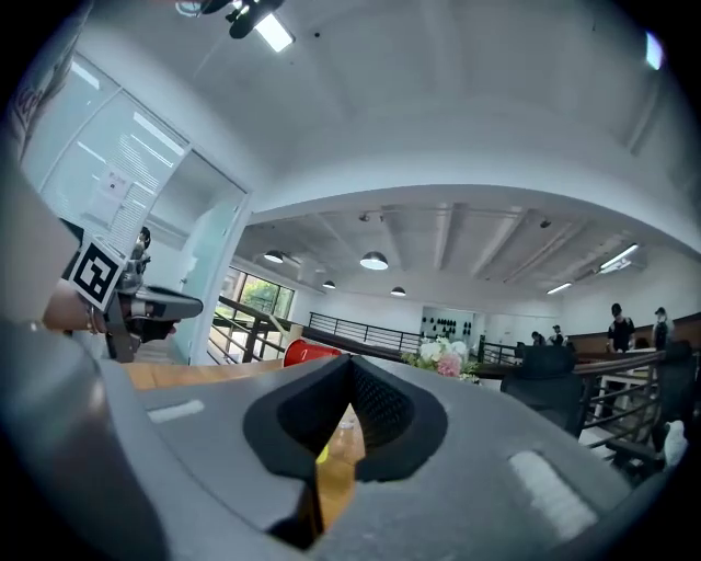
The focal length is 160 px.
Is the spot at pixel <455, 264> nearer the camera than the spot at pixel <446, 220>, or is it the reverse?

The spot at pixel <446, 220>

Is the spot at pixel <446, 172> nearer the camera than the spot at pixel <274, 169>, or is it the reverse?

The spot at pixel <446, 172>

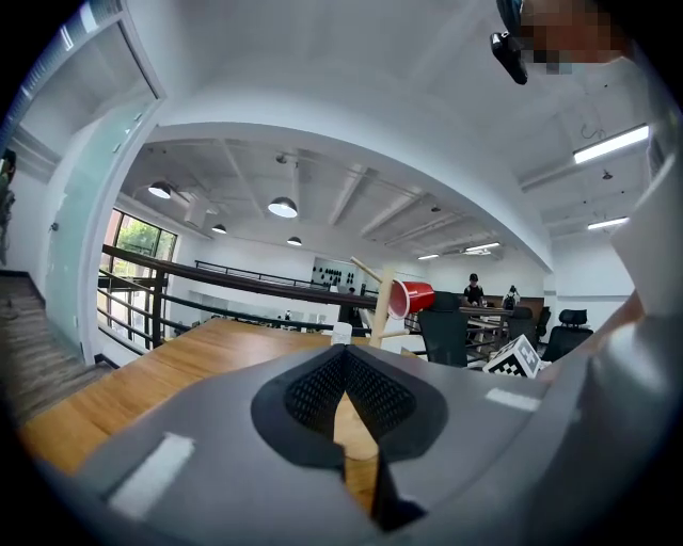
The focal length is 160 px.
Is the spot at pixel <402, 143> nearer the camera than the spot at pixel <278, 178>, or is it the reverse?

The spot at pixel <402, 143>

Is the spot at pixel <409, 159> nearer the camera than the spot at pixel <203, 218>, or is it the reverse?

The spot at pixel <409, 159>

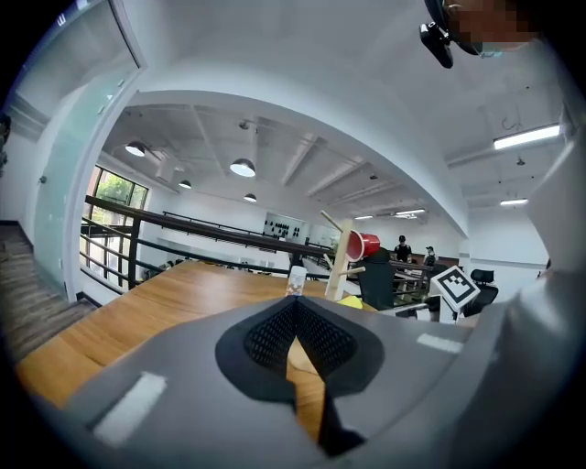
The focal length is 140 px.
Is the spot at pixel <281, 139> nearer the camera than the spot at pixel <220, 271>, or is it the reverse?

The spot at pixel <220, 271>

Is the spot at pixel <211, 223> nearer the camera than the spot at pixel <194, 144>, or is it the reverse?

The spot at pixel <194, 144>

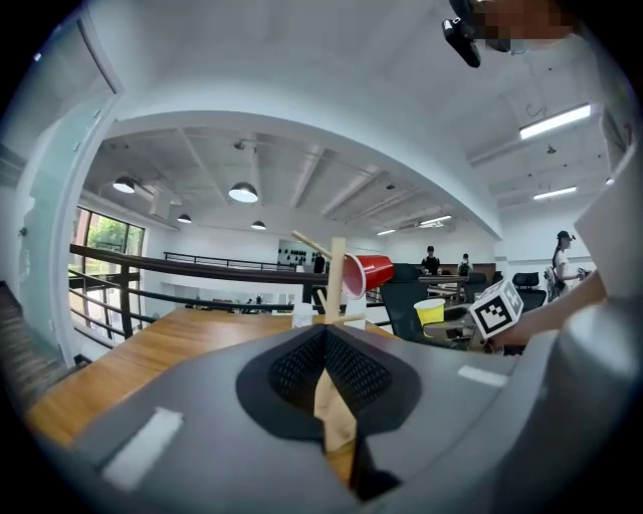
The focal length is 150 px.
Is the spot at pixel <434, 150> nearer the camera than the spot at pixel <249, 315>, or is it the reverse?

The spot at pixel <249, 315>

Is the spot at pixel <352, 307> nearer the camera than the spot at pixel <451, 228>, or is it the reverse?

The spot at pixel <352, 307>

